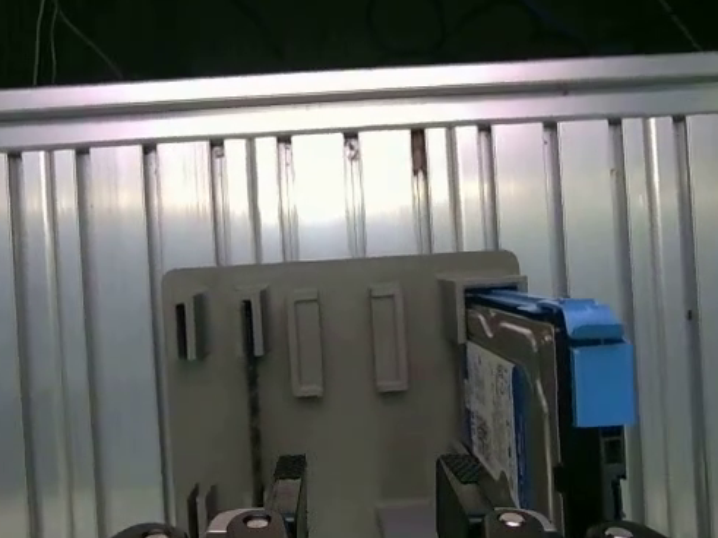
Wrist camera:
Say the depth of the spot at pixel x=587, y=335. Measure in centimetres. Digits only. 18.5
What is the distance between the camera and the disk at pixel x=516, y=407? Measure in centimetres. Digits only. 23.2
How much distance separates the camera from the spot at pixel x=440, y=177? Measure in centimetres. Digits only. 34.8
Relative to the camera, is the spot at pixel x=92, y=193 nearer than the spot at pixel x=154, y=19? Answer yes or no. Yes.
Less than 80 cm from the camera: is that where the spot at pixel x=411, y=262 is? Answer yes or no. Yes.
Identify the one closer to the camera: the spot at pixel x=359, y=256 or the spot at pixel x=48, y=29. spot at pixel x=359, y=256
